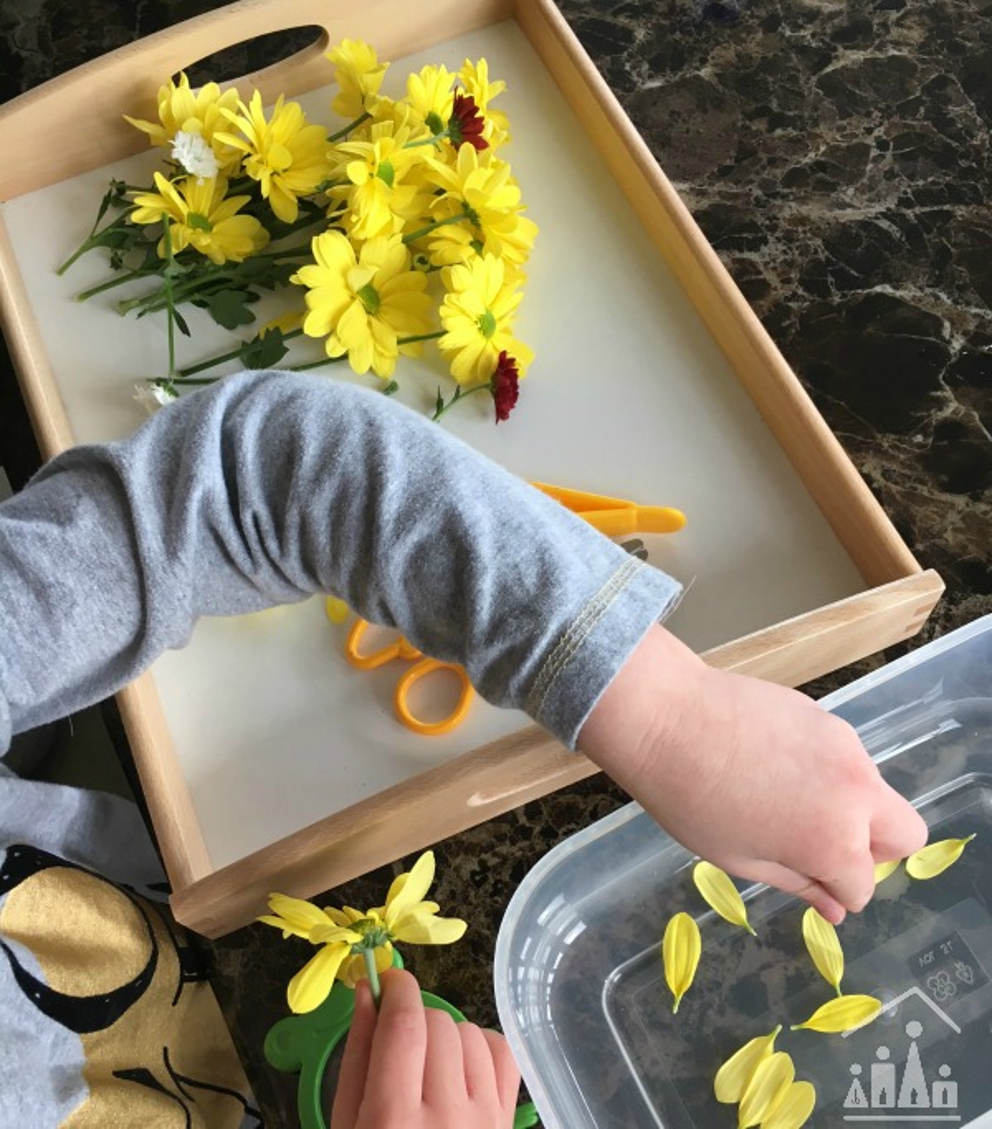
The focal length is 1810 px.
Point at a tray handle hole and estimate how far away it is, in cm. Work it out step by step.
Position in the image: (258, 57)
Opposite edges: (174, 76), (326, 37)
Apparent size = sqrt((326 - 174)^2 + (76 - 37)^2) = 157 px
Real size ≈ 8.3 cm
Depth = focal length * real size / apparent size = 1810 * 8.3 / 157 = 95.7 cm
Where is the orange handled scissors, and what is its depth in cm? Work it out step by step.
Position in the image: (410, 678)
Opposite edges: (349, 632), (463, 719)
Apparent size = sqrt((463 - 349)^2 + (719 - 632)^2) = 143 px
Real size ≈ 5.8 cm
Depth = focal length * real size / apparent size = 1810 * 5.8 / 143 = 73.4 cm
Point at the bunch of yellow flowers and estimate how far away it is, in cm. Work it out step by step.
Position in the image: (356, 219)
Opposite edges: (101, 205), (531, 242)
Apparent size = sqrt((531 - 101)^2 + (242 - 205)^2) = 432 px
Real size ≈ 19.0 cm
Depth = focal length * real size / apparent size = 1810 * 19.0 / 432 = 79.6 cm
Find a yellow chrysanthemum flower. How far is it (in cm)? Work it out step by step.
Position in the image: (361, 933)
Opposite edges: (290, 982), (437, 905)
Apparent size = sqrt((437 - 290)^2 + (982 - 905)^2) = 166 px
Real size ≈ 5.9 cm
Depth = focal length * real size / apparent size = 1810 * 5.9 / 166 = 64.3 cm
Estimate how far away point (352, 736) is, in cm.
72.5
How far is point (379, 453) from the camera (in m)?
0.631
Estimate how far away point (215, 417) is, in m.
0.642
